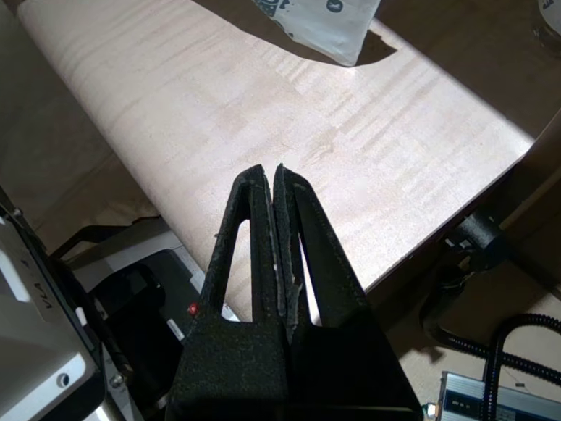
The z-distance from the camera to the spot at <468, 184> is 11.8 inches.
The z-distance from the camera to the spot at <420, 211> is 11.8 inches.
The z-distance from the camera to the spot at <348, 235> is 11.9 inches.
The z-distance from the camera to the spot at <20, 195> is 51.5 inches.
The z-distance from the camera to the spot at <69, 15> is 15.5 inches.
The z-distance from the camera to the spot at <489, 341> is 38.2 inches.
